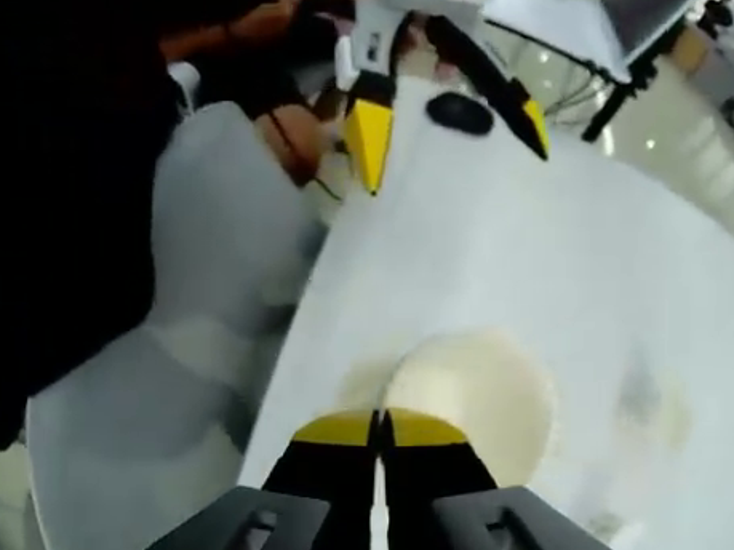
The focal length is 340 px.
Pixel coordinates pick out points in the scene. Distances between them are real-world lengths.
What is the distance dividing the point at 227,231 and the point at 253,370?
16.0cm

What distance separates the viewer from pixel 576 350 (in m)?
0.328

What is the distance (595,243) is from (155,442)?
564mm

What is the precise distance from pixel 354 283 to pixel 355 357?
0.242 feet

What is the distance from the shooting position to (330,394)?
0.300m

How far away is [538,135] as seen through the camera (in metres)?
0.226

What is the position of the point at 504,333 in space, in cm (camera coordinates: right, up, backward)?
(14.3, -6.2, -33.1)

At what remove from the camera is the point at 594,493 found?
0.265 metres

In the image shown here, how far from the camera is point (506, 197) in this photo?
1.296 ft

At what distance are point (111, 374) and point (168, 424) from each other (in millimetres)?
90

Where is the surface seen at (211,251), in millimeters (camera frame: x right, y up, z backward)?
(-127, 18, -258)

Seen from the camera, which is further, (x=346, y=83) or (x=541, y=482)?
(x=541, y=482)

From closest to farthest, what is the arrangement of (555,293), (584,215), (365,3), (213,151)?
(365,3) < (213,151) < (555,293) < (584,215)

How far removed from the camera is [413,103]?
17.53 inches

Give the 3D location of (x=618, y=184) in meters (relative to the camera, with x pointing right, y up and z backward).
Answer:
(0.411, 0.144, -0.431)

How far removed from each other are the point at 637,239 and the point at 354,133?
18.50 inches

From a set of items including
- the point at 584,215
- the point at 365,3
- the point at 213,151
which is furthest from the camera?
the point at 584,215

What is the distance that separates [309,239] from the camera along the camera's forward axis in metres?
0.364

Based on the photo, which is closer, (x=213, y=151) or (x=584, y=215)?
(x=213, y=151)

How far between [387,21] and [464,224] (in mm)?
246

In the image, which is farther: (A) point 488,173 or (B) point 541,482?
(A) point 488,173

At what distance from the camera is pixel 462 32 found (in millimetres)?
207

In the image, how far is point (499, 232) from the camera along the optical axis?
1.231 feet
